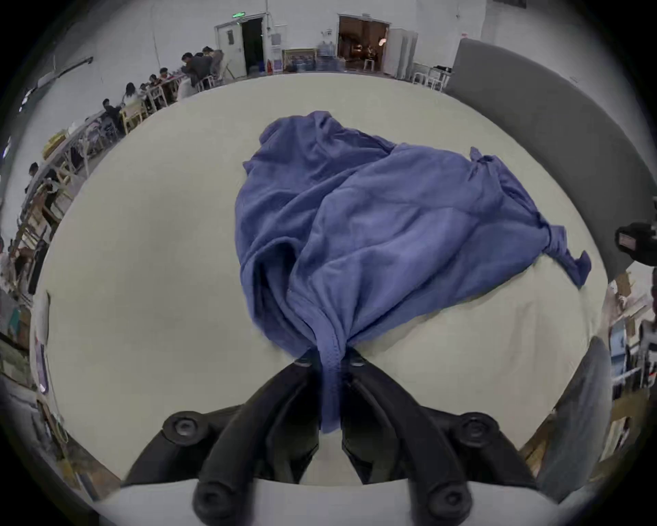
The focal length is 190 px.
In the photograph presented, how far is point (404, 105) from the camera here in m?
0.498

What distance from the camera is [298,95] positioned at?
53.4 cm

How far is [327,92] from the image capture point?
0.522 m
